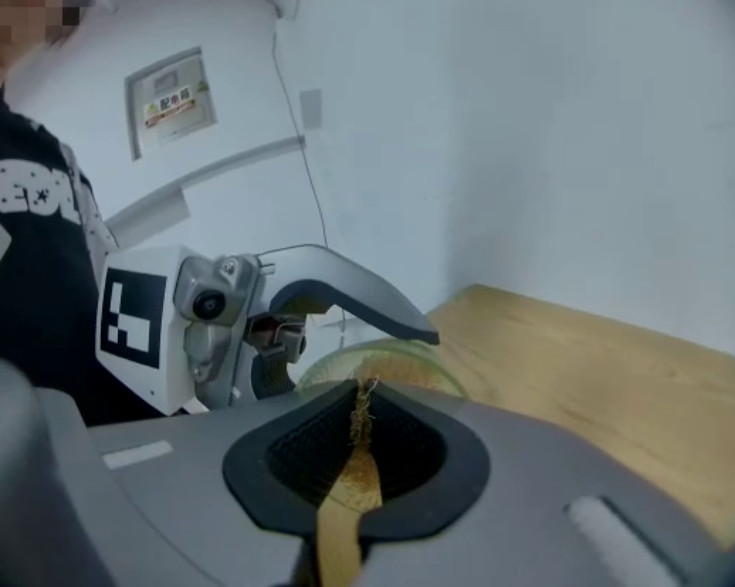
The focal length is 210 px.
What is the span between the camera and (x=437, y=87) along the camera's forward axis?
0.339m

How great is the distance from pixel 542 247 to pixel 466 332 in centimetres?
22.9

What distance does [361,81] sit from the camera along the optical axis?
20.11 inches

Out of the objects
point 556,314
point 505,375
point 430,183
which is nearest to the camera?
point 505,375

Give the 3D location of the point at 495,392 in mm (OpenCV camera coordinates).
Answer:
(188, 147, 276)

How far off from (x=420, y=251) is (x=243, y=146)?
99.7 cm

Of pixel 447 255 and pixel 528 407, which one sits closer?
pixel 528 407

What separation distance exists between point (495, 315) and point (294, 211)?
1007mm

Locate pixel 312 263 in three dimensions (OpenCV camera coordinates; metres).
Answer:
(-0.031, -0.017, 0.116)

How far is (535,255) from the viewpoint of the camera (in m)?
0.366

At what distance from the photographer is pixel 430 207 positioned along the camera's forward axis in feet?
1.849

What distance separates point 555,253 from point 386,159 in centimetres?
55.4

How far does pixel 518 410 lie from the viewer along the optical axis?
0.237 metres

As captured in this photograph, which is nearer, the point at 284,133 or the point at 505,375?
the point at 505,375

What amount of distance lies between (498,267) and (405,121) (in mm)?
459

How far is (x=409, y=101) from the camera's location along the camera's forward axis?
0.424 meters

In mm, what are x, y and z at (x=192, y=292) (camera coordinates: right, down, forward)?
(-88, 1, 90)

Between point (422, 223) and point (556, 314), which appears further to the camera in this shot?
point (422, 223)

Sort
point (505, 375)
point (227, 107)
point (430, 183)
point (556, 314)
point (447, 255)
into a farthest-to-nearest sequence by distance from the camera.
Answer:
point (227, 107) → point (447, 255) → point (430, 183) → point (556, 314) → point (505, 375)

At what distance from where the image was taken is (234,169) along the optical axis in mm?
858

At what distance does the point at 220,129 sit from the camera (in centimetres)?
75.6

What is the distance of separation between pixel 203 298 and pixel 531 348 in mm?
434

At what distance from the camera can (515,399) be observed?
0.829 feet
